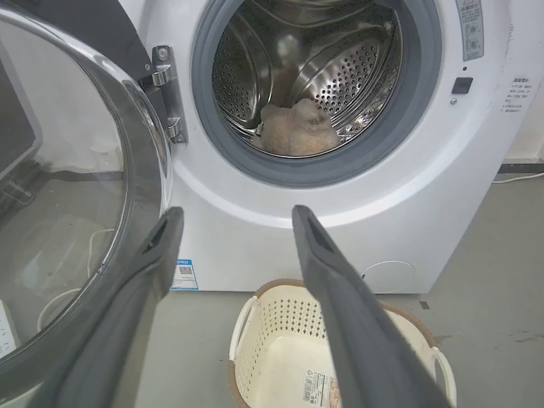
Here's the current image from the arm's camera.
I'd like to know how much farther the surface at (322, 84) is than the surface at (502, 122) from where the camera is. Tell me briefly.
The range offset of the surface at (322, 84) beyond the surface at (502, 122) is 0.317 metres.
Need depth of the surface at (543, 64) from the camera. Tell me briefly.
From the lens, the surface at (543, 64) is about 0.362 metres away.
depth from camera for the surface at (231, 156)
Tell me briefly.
The surface at (231, 156) sits 0.453 metres from the camera.
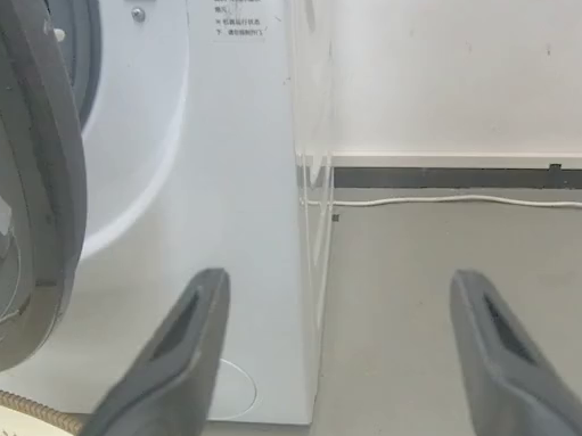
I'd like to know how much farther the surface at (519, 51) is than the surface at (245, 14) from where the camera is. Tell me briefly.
The range offset of the surface at (519, 51) beyond the surface at (245, 14) is 0.516 metres.
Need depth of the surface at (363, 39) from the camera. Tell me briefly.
From the lens, the surface at (363, 39) is about 0.893 metres away.
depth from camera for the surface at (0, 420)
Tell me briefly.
The surface at (0, 420) sits 0.526 metres from the camera.
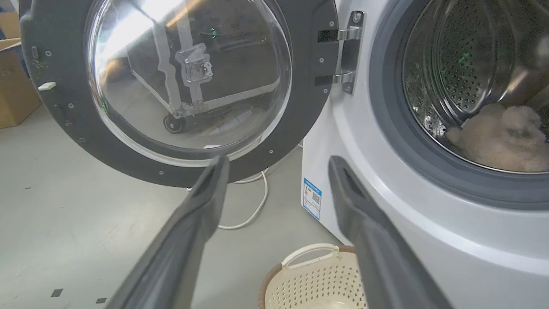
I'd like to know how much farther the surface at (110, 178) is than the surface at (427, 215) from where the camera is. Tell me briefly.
The range offset of the surface at (110, 178) beyond the surface at (427, 215) is 0.505 metres.
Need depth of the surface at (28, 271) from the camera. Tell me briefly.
From the lens, the surface at (28, 271) is about 0.612 metres away.
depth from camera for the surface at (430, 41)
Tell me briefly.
The surface at (430, 41) sits 0.658 metres from the camera.
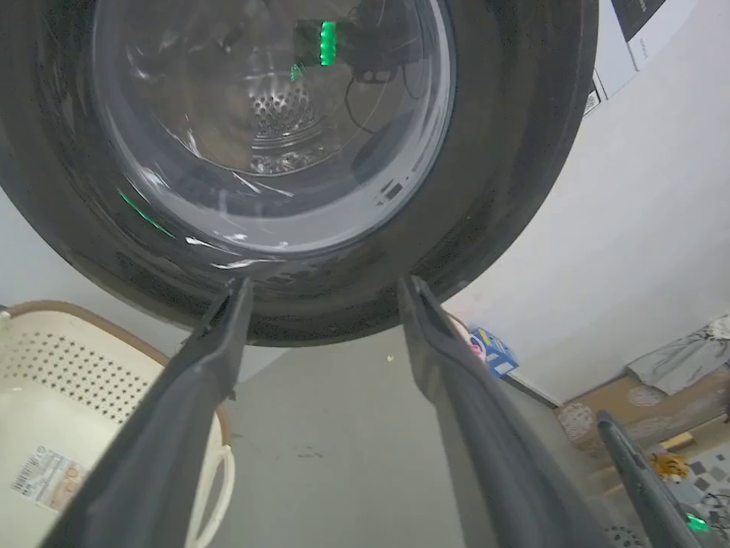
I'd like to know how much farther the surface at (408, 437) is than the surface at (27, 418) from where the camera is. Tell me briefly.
The range offset of the surface at (408, 437) beyond the surface at (27, 418) is 0.658 metres.
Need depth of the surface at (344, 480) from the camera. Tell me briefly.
From the lens, the surface at (344, 480) is about 0.789 metres away.
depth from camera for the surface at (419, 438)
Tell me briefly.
The surface at (419, 438) sits 1.114 metres from the camera.
